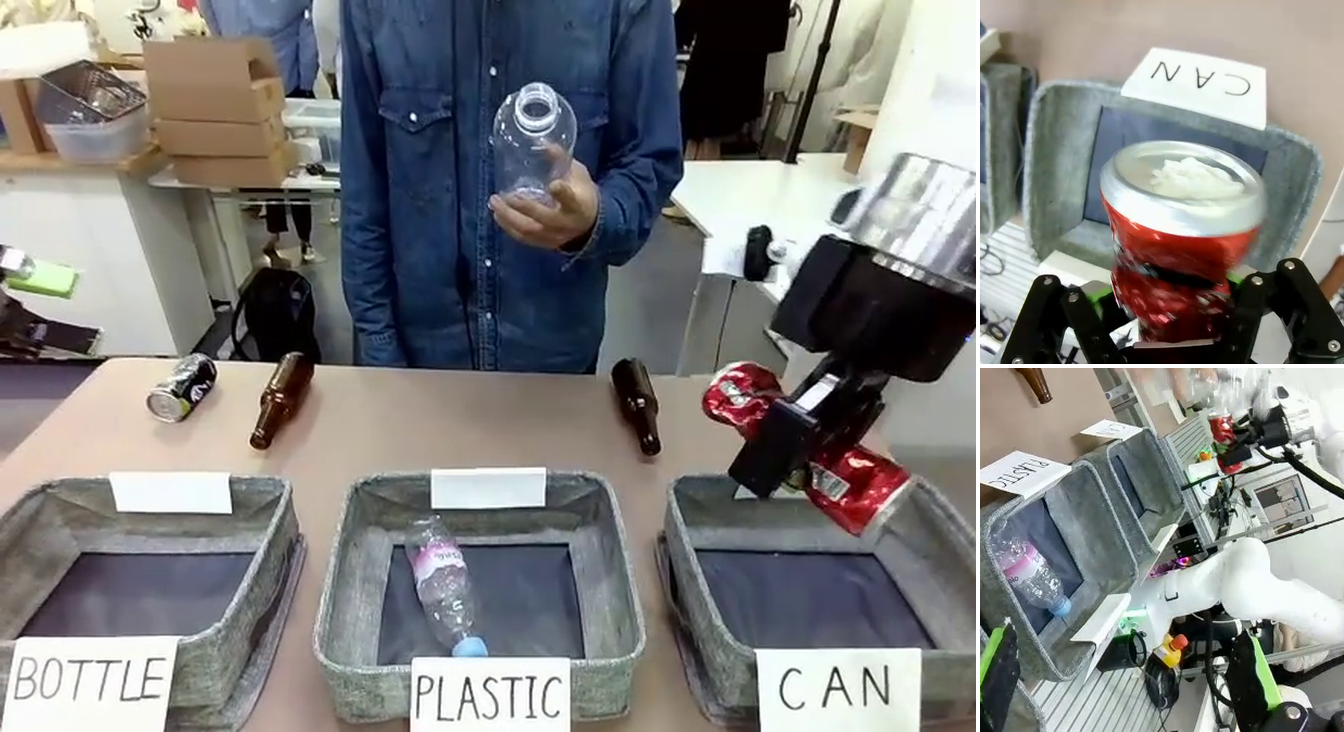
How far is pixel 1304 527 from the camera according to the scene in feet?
8.907

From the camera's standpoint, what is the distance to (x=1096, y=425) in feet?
2.643

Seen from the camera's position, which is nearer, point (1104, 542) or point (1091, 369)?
point (1104, 542)

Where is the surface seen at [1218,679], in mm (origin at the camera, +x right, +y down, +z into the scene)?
(189, 408, 1208)

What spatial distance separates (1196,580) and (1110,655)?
10.37 inches

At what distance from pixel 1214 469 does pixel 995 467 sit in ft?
5.928

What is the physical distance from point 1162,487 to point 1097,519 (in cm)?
34.5

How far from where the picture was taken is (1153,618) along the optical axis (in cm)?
96.6

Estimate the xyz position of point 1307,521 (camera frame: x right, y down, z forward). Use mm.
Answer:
(1048, -195, 2699)

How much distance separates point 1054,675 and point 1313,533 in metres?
2.853

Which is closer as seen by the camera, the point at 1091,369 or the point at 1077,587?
the point at 1077,587

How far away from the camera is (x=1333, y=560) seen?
3.011m

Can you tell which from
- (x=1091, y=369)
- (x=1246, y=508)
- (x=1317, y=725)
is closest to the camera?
(x=1317, y=725)

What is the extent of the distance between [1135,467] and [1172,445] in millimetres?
1159

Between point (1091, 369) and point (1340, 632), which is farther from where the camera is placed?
point (1091, 369)

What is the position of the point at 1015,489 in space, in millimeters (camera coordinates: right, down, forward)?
(-176, -74, 450)

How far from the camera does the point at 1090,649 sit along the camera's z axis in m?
0.503

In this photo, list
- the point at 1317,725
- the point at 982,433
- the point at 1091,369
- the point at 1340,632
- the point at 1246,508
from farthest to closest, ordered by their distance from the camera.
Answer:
the point at 1246,508, the point at 1091,369, the point at 1340,632, the point at 982,433, the point at 1317,725

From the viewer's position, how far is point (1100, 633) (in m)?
0.528

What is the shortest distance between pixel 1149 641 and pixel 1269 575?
0.360 meters

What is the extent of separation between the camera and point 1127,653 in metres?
0.872

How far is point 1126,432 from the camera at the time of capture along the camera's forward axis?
0.787 m

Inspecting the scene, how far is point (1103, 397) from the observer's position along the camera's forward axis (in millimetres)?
963
